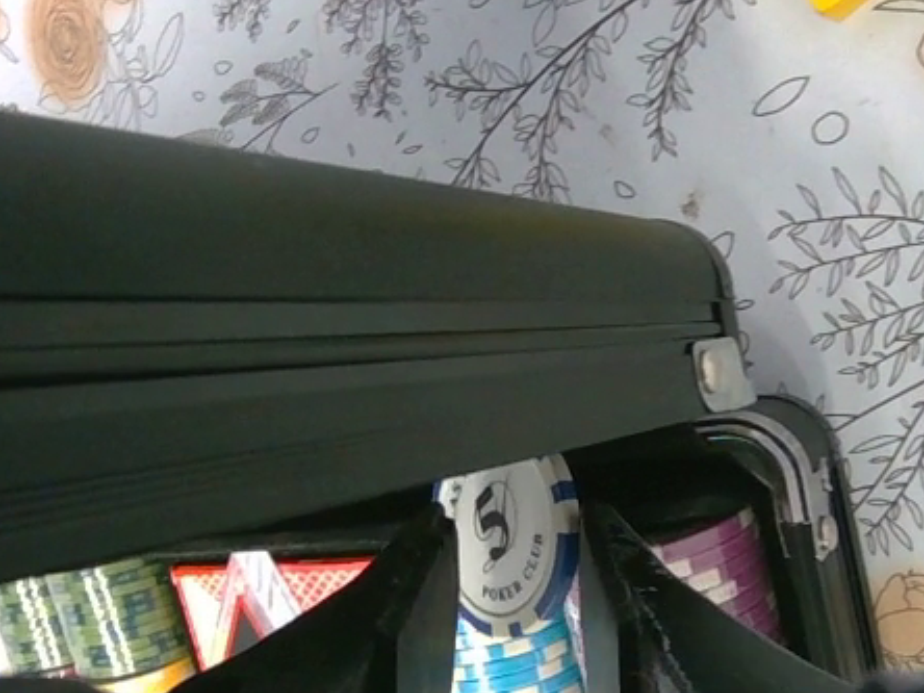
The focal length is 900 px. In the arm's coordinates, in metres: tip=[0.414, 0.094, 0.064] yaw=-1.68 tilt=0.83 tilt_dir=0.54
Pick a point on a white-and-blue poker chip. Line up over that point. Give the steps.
White-and-blue poker chip: pixel (517, 508)
Going straight down, the gripper lands at: (517, 524)
Offset right in the picture ≈ 0.003 m
Offset up in the picture ≈ 0.004 m
Picture right, in the arm's axes = (cos(yaw), sin(yaw)) = (cos(-1.68), sin(-1.68)) = (-0.109, -0.994)
Picture up, in the arm's axes = (-sin(yaw), cos(yaw)) = (0.994, -0.109)
Move = offset right × picture right + offset up × picture up = 0.003 × (-0.109, -0.994) + 0.004 × (0.994, -0.109) = (0.004, -0.003) m
Goal = tip + move = (0.414, 0.094) + (0.004, -0.003) = (0.418, 0.091) m
Distance to move = √(0.004² + (-0.003)²) = 0.005 m
Lined up before moving (within 0.02 m)? 0.005 < 0.02, so yes
